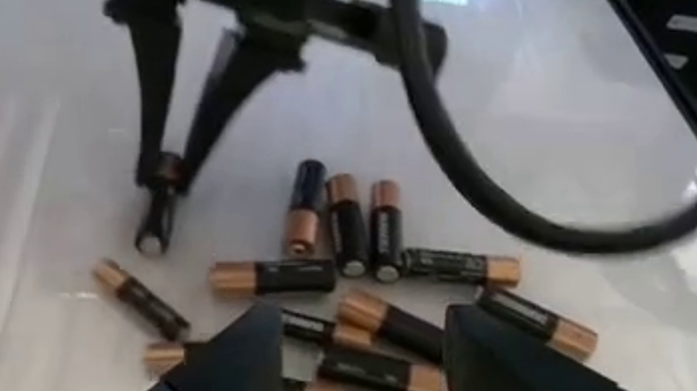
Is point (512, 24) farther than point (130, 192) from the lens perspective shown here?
Yes

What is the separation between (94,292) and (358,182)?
0.426 ft

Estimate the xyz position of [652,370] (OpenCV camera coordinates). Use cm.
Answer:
(12.2, 7.1, 27.1)

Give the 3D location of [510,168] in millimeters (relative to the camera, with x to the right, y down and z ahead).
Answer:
(81, -13, 337)

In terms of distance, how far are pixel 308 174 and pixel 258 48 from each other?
7.0 centimetres

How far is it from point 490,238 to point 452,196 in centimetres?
2.7

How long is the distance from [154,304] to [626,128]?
286mm

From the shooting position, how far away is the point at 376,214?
10.98 inches

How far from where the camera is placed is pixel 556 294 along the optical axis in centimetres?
28.7

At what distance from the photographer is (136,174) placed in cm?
25.3

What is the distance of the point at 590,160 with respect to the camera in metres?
0.356

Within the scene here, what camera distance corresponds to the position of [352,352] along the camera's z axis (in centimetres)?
22.9

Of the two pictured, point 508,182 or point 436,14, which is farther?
point 436,14

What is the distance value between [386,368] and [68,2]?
10.58 inches

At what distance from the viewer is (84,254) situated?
9.60 inches

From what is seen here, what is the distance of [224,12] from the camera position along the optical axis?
1.233 ft

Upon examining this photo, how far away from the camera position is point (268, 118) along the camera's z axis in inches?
12.65

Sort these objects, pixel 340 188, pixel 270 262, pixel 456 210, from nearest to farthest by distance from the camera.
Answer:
pixel 270 262 < pixel 340 188 < pixel 456 210

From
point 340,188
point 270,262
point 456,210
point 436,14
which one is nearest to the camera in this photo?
point 270,262

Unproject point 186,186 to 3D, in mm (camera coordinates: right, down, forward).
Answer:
(-68, -4, 264)

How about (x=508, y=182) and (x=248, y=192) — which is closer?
(x=248, y=192)

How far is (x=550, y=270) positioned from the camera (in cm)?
29.5

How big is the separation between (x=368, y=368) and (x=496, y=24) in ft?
0.927
